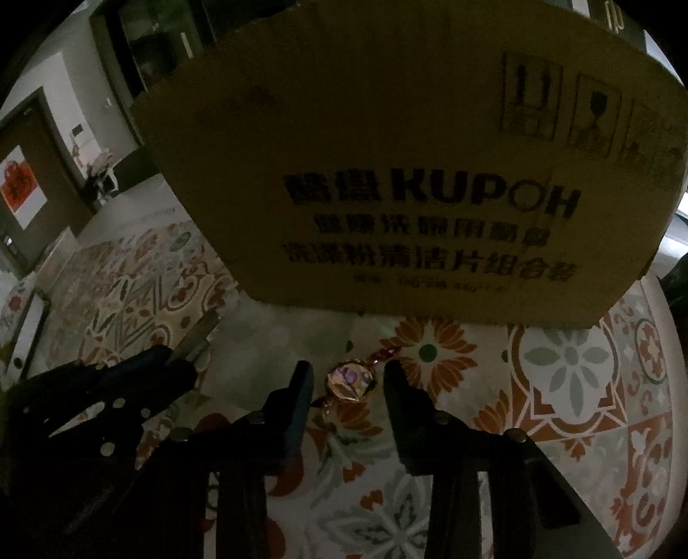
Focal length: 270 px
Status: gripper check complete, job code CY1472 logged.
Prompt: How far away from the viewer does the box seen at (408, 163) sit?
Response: 70 mm.

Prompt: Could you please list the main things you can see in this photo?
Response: I can see a large cardboard box, a small shiny wrapped item, a tabletop with a tile pattern, black gripper fingers and a door in the background.

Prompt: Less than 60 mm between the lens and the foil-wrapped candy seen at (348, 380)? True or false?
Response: False.

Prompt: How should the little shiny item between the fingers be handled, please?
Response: Grip it gently, without crushing it.

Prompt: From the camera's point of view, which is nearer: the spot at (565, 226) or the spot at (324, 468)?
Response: The spot at (565, 226).

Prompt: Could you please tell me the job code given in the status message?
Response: The job code is CY1472.

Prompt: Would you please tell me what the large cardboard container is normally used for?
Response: It is normally used for packing, storing and shipping goods.

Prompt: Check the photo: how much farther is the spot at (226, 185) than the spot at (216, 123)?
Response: 24 mm.

